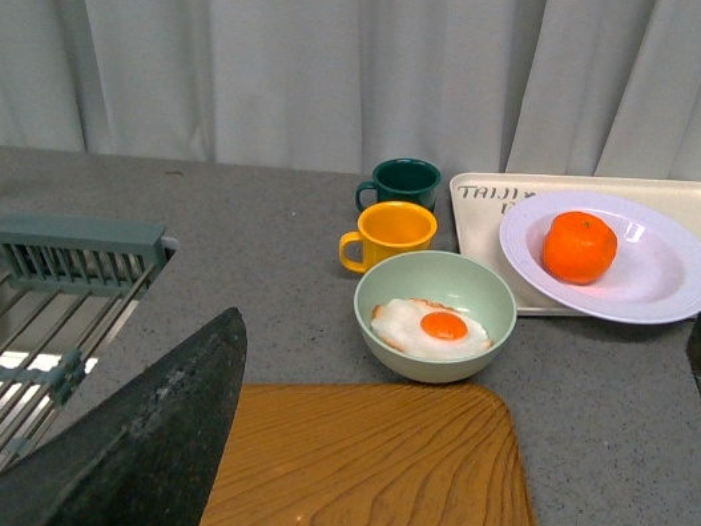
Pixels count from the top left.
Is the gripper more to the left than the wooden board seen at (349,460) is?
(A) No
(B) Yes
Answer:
(A) No
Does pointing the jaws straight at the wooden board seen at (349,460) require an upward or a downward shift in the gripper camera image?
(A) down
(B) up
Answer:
(A) down
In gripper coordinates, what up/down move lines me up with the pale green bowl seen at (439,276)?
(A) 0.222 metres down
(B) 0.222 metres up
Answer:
(A) 0.222 metres down
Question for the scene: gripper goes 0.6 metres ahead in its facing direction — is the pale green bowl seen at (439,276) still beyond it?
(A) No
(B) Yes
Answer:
(A) No
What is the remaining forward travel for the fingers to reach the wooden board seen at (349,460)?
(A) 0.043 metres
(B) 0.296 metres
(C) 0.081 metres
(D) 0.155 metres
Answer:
(D) 0.155 metres
